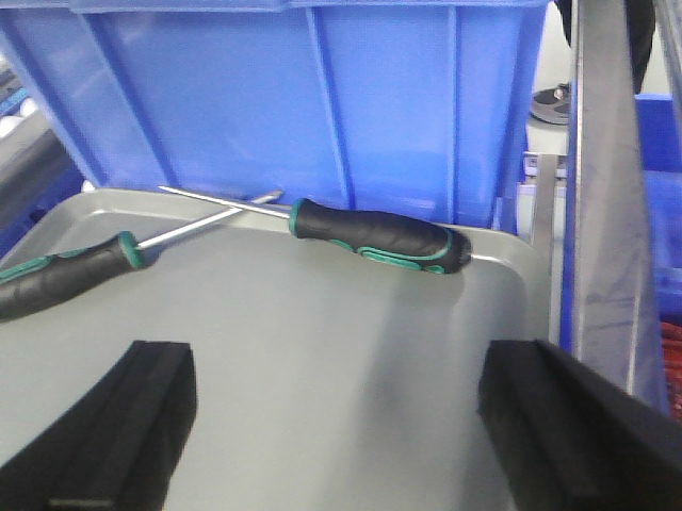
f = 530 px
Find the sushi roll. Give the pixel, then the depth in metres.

I don't see any sushi roll in this image.

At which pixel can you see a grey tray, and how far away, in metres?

column 352, row 373, 0.278m

